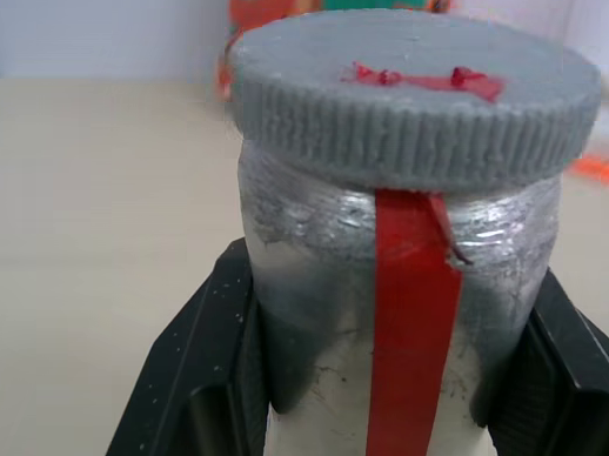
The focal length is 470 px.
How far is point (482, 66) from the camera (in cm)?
6.1
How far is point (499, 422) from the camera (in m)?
0.073
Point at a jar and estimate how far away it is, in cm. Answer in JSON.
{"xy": [330, 141], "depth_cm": 5.2}
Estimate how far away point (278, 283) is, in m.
0.062
